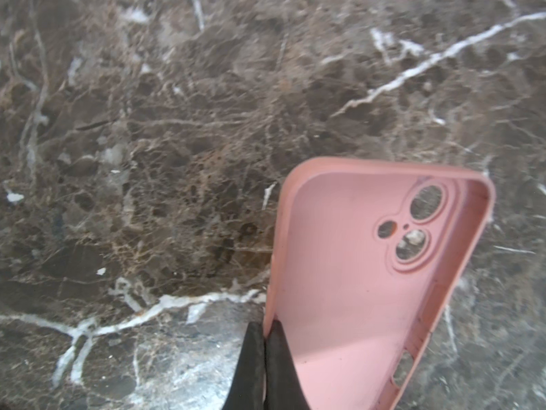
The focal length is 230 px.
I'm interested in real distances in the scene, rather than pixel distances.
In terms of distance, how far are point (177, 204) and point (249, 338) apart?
83 mm

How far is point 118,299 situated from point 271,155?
11.8 cm

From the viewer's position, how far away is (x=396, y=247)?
0.322ft

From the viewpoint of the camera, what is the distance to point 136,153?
0.425 ft

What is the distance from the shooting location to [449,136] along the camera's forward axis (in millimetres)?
181

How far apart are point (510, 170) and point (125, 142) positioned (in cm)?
28.2

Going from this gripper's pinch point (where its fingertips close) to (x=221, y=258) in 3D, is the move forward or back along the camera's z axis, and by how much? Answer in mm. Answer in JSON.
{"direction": "forward", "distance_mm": 43}

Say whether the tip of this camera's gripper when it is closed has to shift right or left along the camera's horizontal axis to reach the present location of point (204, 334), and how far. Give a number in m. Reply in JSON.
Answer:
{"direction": "left", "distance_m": 0.035}

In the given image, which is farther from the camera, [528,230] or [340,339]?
[528,230]

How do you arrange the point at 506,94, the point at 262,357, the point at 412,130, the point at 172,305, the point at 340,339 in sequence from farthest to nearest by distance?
the point at 506,94
the point at 412,130
the point at 172,305
the point at 340,339
the point at 262,357

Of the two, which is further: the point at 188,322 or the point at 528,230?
the point at 528,230

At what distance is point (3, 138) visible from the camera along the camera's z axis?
115mm

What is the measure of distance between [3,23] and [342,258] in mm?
209

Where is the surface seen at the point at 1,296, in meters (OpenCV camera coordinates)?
(-0.139, 0.044, 0.110)

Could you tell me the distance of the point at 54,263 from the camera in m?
0.117

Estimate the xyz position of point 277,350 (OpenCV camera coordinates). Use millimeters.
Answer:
(1, 45, 76)

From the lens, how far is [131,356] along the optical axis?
0.122m

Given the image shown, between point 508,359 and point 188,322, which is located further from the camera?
point 508,359

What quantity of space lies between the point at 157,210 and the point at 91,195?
0.035 metres

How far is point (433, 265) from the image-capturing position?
10.0 centimetres

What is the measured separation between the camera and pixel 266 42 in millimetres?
152

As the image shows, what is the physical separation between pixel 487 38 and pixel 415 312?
0.732 feet

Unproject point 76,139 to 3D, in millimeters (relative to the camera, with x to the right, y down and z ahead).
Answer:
(-110, -34, 123)

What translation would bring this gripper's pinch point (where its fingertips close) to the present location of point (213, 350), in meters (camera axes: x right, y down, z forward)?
(-0.030, 0.028, 0.038)

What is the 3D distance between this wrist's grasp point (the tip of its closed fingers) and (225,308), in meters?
0.048

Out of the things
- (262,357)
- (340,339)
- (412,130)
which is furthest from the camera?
(412,130)

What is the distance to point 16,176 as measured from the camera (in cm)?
11.5
